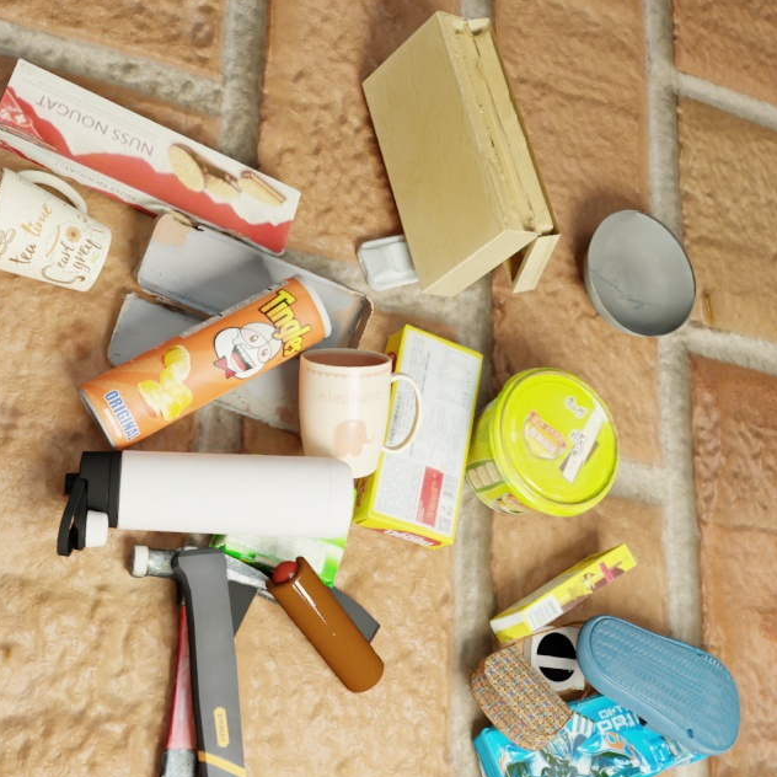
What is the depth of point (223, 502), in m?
0.88
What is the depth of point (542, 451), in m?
1.06
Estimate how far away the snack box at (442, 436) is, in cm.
108.4
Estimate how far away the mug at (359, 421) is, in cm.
100.5
